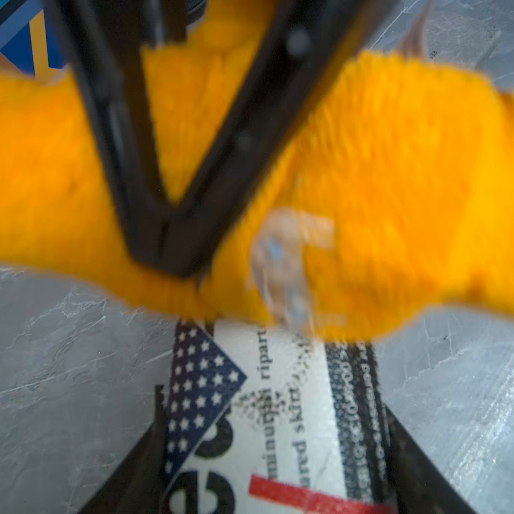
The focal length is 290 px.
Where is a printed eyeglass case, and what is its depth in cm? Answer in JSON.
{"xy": [276, 391], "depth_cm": 6.9}
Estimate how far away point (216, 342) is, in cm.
7.6
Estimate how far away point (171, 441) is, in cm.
7.1
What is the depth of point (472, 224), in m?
0.04
